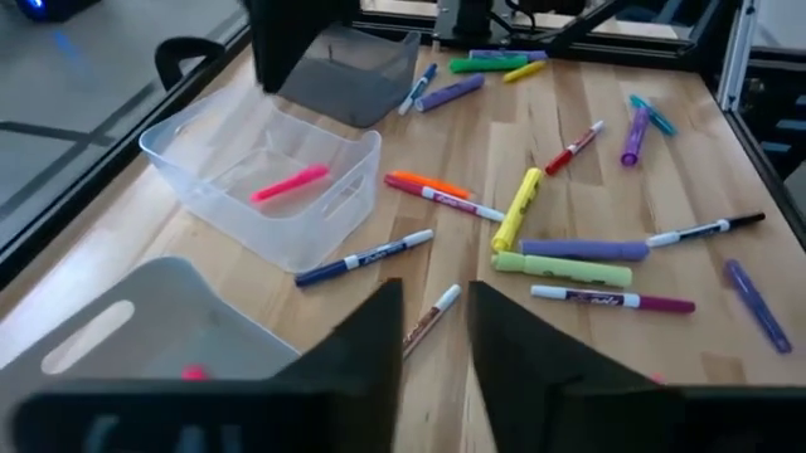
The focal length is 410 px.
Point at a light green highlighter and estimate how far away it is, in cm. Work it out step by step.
Position in the image: (588, 272)
Endpoints: (492, 260), (631, 278)
Span in pixels = sqrt((631 - 492)**2 + (278 - 260)**2) = 140 px
Physical span ~ 12.0 cm
Depth = focal length * physical span / span in pixels = 410 * 12.0 / 140 = 35.1 cm
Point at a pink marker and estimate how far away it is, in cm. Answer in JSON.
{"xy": [317, 170], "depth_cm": 45.6}
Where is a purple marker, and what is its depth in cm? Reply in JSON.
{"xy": [426, 102], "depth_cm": 54.3}
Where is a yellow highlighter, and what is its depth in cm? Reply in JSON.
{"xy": [527, 193], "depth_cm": 42.4}
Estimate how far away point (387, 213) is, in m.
0.423
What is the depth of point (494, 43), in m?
0.649
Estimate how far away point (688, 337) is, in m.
0.332
